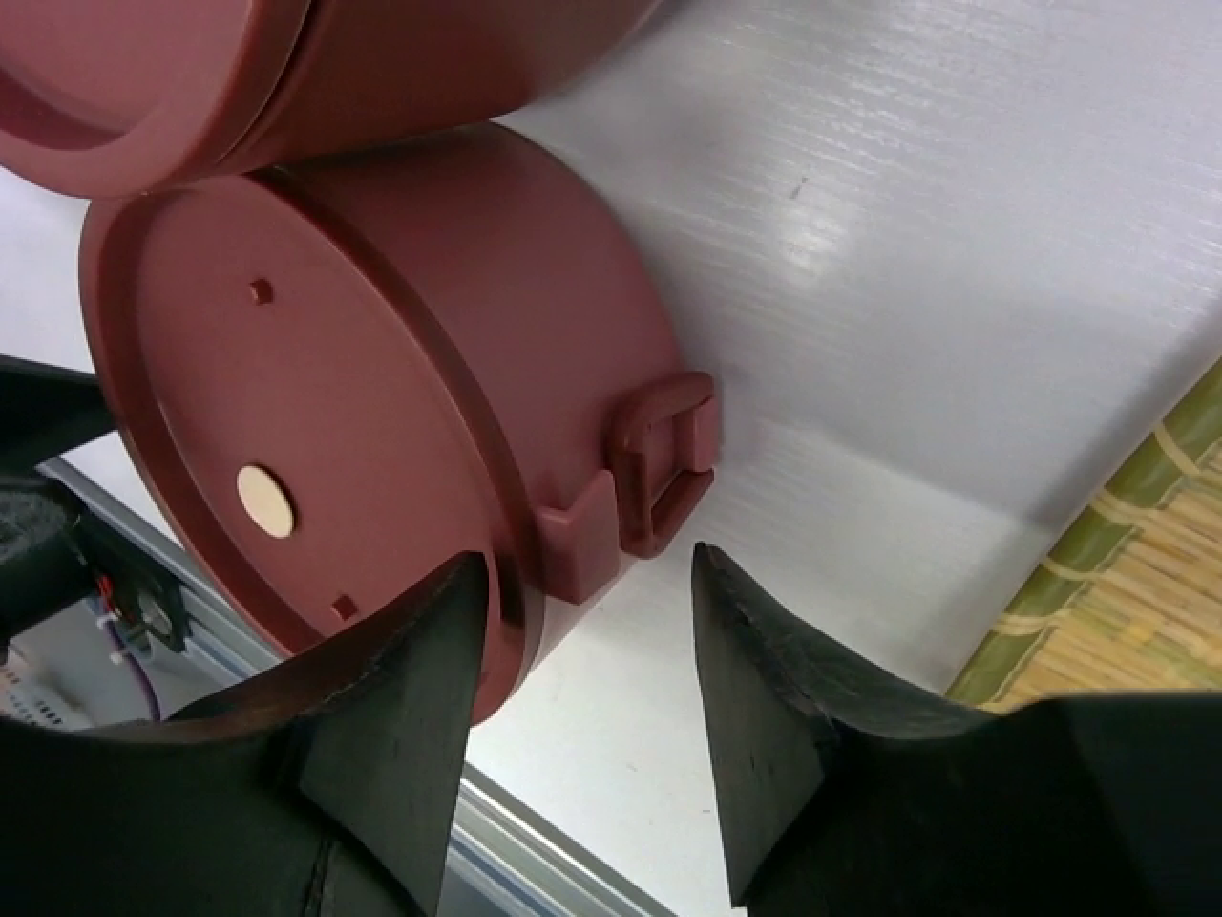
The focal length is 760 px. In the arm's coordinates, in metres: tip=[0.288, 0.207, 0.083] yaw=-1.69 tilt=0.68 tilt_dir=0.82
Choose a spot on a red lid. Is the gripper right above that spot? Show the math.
Red lid: at (107, 109)
Spot straight below the gripper: (590, 560)
Error right in the picture ≈ -0.051 m
Error up in the picture ≈ 0.082 m
Picture right, in the arm's axes = (cos(yaw), sin(yaw)) = (cos(-1.69), sin(-1.69)) = (-0.119, -0.993)
Picture up, in the arm's axes = (-sin(yaw), cos(yaw)) = (0.993, -0.119)
Move = error right * picture right + error up * picture up = -0.051 * (-0.119, -0.993) + 0.082 * (0.993, -0.119) = (0.087, 0.041) m
Goal = tip + move = (0.288, 0.207) + (0.087, 0.041) = (0.375, 0.248) m
Distance to move = sqrt(0.087^2 + 0.041^2) = 0.096 m
Lined up (within 0.02 m)? 0.096 >= 0.02, so no
